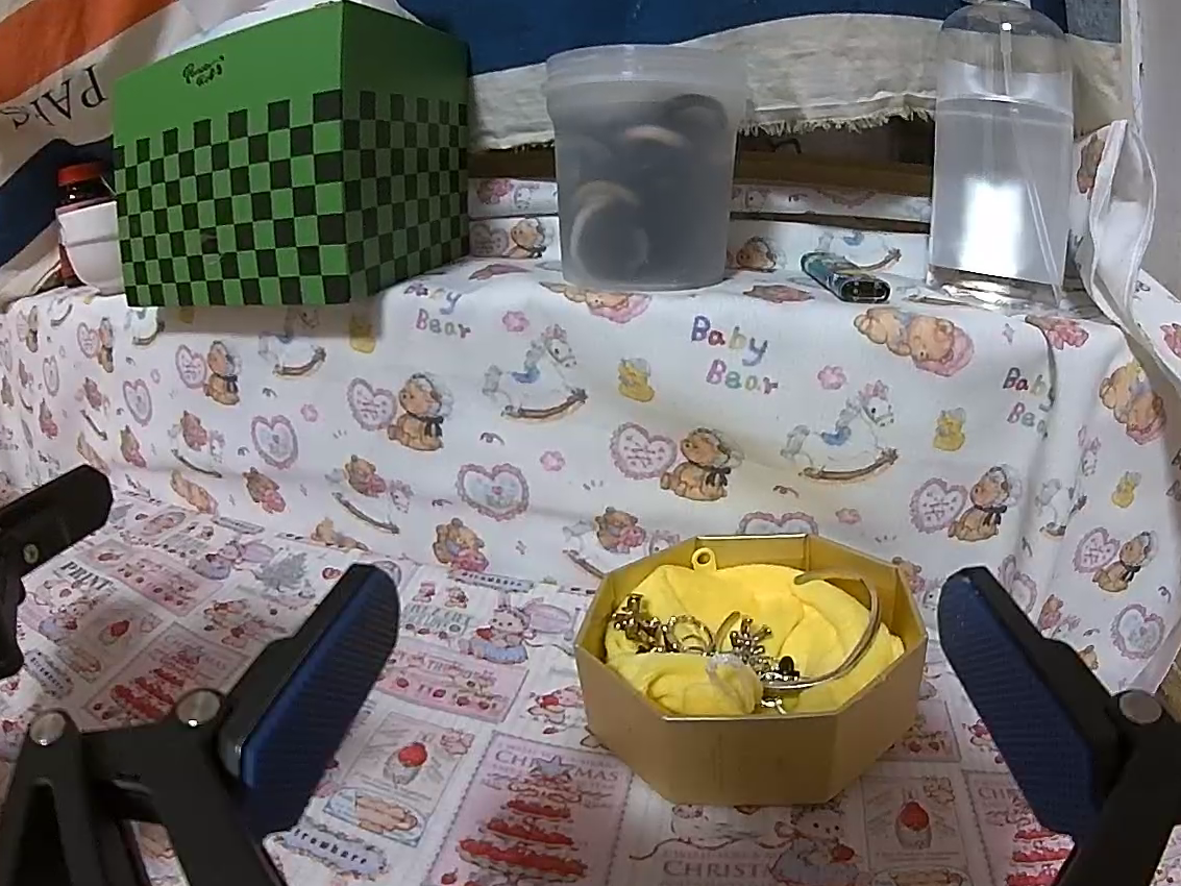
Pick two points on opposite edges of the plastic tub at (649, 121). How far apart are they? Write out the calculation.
Actual span ~ 7.7 cm
Edges: (557, 168), (733, 168)
Apparent span = 733 - 557 = 176 px
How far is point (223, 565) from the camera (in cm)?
27.3
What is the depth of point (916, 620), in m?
0.20
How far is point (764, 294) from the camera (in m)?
0.26
